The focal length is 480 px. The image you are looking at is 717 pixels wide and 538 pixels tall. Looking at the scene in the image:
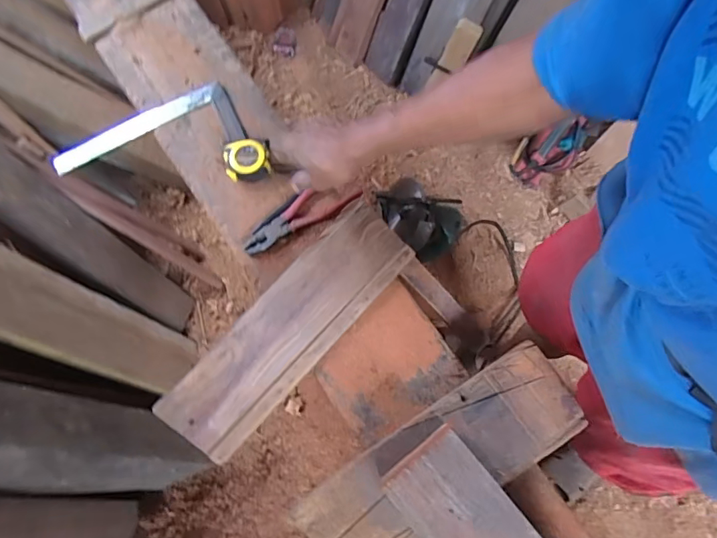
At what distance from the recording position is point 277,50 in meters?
1.451

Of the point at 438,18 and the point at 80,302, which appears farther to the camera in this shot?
the point at 438,18

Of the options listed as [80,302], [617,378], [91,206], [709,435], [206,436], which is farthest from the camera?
[91,206]

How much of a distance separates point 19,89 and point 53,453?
72.9 cm

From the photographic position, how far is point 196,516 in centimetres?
84.3

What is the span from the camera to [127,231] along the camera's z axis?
1.034 m

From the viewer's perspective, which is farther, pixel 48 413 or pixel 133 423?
pixel 133 423

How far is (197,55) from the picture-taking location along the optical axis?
2.651 ft

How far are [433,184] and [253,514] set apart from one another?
95.9 centimetres

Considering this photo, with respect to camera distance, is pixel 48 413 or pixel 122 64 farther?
pixel 122 64

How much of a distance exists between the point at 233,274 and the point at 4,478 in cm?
62.1

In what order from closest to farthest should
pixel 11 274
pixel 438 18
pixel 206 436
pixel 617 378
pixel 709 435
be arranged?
pixel 709 435
pixel 617 378
pixel 206 436
pixel 11 274
pixel 438 18

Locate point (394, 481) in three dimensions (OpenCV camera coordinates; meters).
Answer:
(0.042, 0.245, 0.545)

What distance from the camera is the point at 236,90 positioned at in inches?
31.08

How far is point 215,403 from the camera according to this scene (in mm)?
629

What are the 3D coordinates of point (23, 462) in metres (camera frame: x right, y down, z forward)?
(-0.450, 0.261, 0.634)

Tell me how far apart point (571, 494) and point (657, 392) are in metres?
0.809

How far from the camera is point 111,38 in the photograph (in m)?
0.822

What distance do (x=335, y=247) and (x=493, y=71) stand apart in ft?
0.999

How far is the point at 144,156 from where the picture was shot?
111.5cm

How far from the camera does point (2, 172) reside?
0.851 m

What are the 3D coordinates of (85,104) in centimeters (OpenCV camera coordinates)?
(-60.6, -36.1, 109.4)

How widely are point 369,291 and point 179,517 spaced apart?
55.4cm
